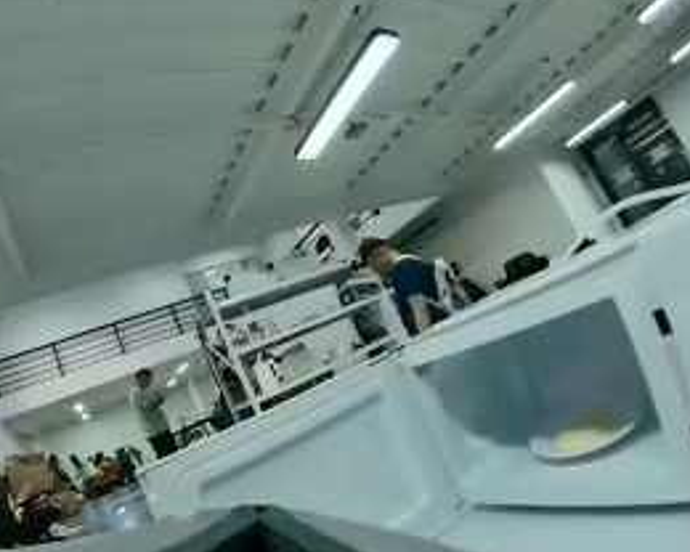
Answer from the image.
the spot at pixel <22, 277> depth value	8.3 feet
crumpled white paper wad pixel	crumpled white paper wad not found
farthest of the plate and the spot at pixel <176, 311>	the spot at pixel <176, 311>
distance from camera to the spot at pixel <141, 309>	14.4 feet
